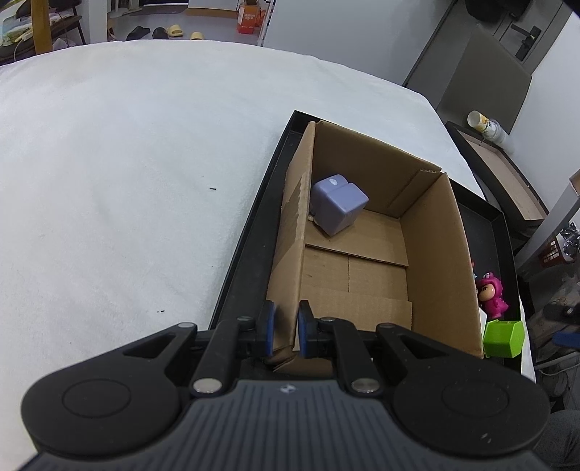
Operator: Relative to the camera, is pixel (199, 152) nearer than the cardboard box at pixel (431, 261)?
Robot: No
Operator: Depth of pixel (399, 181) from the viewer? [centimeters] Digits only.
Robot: 24.3
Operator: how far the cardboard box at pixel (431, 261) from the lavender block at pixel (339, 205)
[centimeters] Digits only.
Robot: 9.9
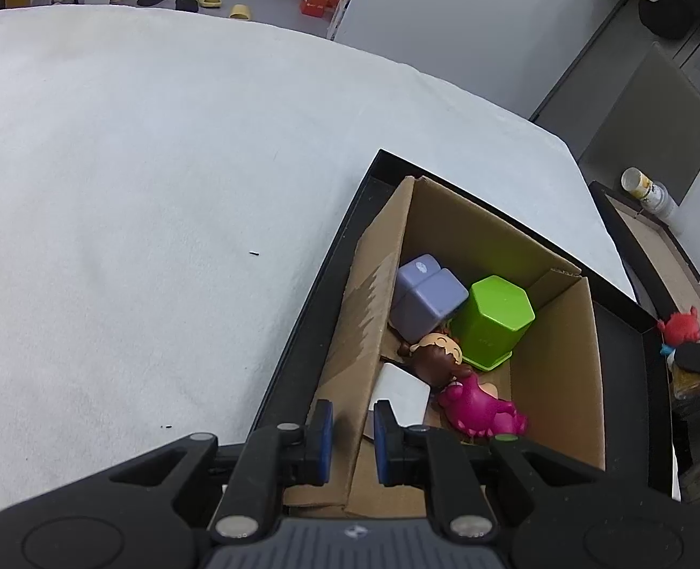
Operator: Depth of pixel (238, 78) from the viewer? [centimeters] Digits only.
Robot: 40.9
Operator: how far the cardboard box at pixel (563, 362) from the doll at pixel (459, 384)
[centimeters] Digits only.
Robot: 7.2
